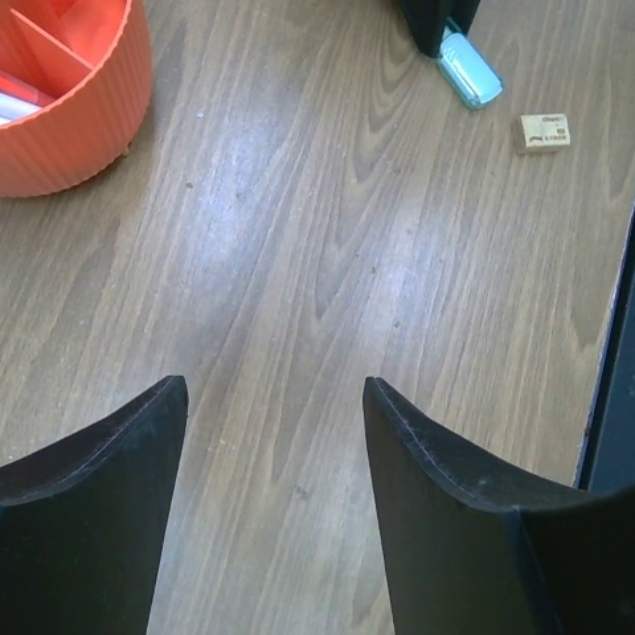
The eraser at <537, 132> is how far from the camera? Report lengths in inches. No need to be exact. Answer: 13 inches
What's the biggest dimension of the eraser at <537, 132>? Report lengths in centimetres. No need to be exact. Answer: 4 centimetres
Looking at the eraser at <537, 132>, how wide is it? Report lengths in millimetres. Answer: 24 millimetres
